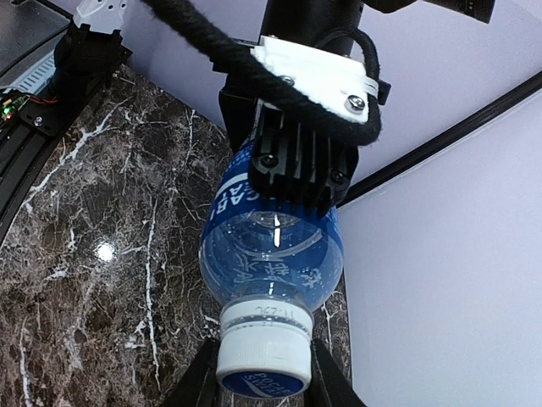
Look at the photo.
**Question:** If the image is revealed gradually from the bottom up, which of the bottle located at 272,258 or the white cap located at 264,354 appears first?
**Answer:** The white cap

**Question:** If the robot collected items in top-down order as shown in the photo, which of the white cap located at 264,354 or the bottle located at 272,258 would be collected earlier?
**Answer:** The bottle

